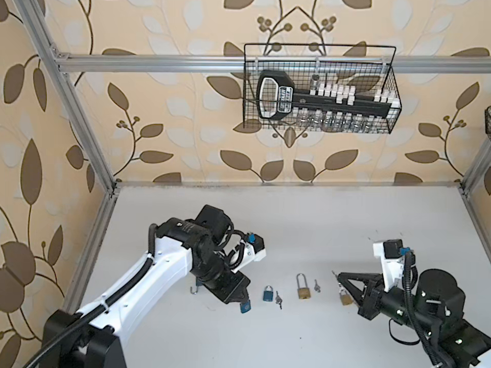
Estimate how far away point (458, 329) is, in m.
0.630
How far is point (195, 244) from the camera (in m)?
0.591
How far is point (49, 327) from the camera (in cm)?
44.6
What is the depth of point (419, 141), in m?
1.131
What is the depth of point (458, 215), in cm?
114.9
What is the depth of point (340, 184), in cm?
125.2
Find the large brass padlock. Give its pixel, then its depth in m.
(304, 292), 0.973 m
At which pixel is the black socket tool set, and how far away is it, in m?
(325, 106), 0.854 m
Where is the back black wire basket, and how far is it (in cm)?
(355, 89), 83.0 cm
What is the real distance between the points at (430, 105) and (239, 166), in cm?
58.3
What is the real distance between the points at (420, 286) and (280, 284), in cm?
44.7
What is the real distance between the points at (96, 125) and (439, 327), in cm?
102.4
